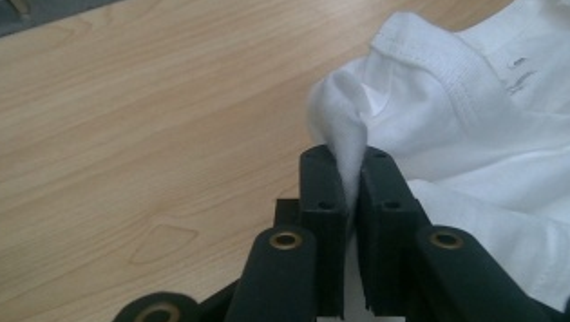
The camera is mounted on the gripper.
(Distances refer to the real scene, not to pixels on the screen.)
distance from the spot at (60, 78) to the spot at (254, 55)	0.116 metres
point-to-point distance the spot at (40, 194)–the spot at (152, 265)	0.072 metres
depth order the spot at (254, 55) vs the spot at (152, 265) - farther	the spot at (254, 55)
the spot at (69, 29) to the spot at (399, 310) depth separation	0.182 metres
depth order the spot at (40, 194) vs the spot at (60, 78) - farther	the spot at (60, 78)
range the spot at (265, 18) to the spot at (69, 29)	0.128 metres
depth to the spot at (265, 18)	0.254 metres
